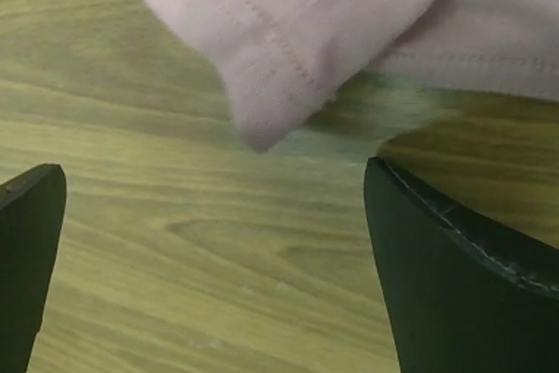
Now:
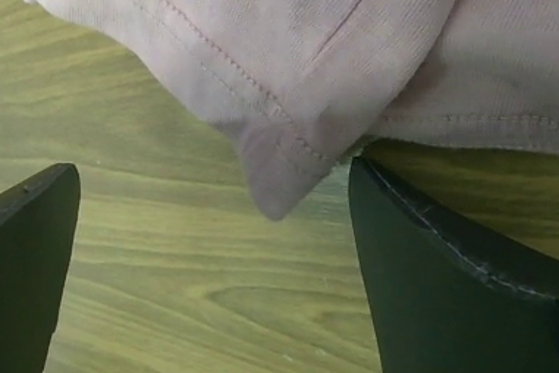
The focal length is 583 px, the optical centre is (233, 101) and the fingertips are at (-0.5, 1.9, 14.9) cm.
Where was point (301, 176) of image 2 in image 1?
[293, 108]
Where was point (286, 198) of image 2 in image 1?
[274, 131]
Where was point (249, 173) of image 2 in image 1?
[237, 104]
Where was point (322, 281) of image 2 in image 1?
[290, 216]
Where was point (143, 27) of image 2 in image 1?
out of view
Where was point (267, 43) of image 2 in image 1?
out of view
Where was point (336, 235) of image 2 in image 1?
[312, 172]
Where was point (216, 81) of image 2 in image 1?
[210, 3]
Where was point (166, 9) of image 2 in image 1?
out of view
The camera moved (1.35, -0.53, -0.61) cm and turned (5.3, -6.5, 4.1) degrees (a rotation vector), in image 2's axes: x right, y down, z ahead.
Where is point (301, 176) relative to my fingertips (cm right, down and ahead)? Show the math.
In image 1: (293, 108)
Lens distortion: small
Corrected for the turn = (293, 108) rotated by (-5.3, 6.5, -4.1) degrees = (364, 156)
Shift in x = 364 − 301 = 63 px
Pixels from centre = 364 − 233 = 131 px
Depth = (focal length × move right − pixels from centre × move ahead) / shift = (583 × 1.35 − 131 × (-0.61)) / 63 = (787.05 − (-79.91)) / 63 = 866.96 / 63 = 13.8 cm
Right of the camera = (x − centre x) × depth / focal length = (301 − 233) × 13.8 / 583 = 1.6 cm
Down from the camera = (y − centre y) × depth / focal length = (176 − 101) × 13.8 / 583 = 1.8 cm
Offset = (right, down, depth) − fingertips = (1.6, 1.8, 13.8) − (-0.5, 1.9, 14.9) = (2.1, -0.1, -1.1) cm
Would closing now pinch that exact spot? maybe
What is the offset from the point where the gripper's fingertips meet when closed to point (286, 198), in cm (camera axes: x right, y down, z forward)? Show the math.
In image 1: (274, 131)
Lens distortion: small
Corrected for the turn = (274, 131) rotated by (-5.3, 6.5, -4.1) degrees = (346, 181)
Shift in x = 346 − 286 = 60 px
Pixels from centre = 346 − 233 = 113 px
Depth = (focal length × move right − pixels from centre × move ahead) / shift = (583 × 1.35 − 113 × (-0.61)) / 60 = (787.05 − (-68.93)) / 60 = 855.98 / 60 = 14.3 cm
Right of the camera = (x − centre x) × depth / focal length = (286 − 233) × 14.3 / 583 = 1.3 cm
Down from the camera = (y − centre y) × depth / focal length = (198 − 101) × 14.3 / 583 = 2.4 cm
Offset = (right, down, depth) − fingertips = (1.3, 2.4, 14.3) − (-0.5, 1.9, 14.9) = (1.8, 0.5, -0.6) cm
Would closing now pinch that exact spot? yes
